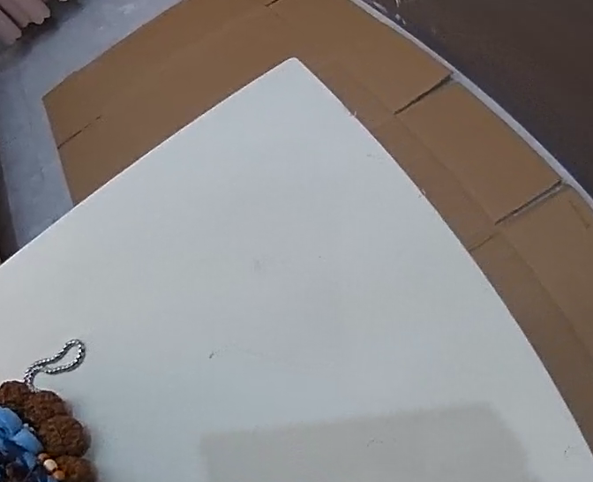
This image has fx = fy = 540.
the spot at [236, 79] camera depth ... 98 cm.
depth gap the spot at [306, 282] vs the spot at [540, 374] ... 5 cm.
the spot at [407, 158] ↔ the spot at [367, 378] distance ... 63 cm.
